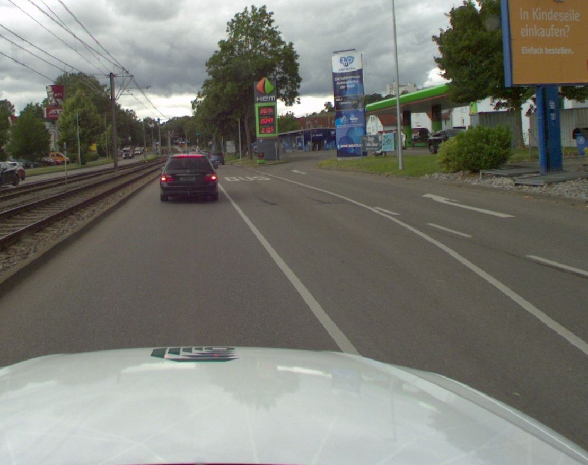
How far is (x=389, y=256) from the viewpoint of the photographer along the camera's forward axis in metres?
7.77

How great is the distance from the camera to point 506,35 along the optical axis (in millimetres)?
15396

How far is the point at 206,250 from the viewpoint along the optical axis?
8.05 m

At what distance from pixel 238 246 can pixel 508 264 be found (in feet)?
12.0

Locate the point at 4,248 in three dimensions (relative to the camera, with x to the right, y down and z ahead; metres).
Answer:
(-4.50, 0.31, 7.40)

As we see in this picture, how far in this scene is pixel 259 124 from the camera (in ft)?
158

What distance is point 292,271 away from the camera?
6.83 m

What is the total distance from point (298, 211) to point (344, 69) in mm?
25636

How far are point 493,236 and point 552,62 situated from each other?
920cm

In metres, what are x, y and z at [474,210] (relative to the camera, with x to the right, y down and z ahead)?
(3.77, -0.55, 12.41)

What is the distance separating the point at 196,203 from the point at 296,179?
11.6m

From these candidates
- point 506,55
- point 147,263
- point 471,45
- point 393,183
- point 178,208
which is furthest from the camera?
point 471,45

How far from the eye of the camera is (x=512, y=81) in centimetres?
1555

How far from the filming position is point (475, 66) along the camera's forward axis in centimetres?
2409

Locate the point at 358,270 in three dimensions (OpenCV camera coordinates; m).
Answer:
(0.73, 0.43, 6.89)

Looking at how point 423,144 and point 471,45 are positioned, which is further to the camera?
point 423,144

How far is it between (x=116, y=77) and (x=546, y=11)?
28336 mm

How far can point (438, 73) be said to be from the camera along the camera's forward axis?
91.8 feet

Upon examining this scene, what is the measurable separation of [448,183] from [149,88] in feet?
77.1

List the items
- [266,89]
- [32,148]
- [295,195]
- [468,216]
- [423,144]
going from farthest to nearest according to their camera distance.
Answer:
[32,148] > [423,144] > [266,89] > [295,195] > [468,216]

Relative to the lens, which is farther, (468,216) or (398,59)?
(398,59)

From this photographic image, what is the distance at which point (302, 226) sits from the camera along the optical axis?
10.7 metres
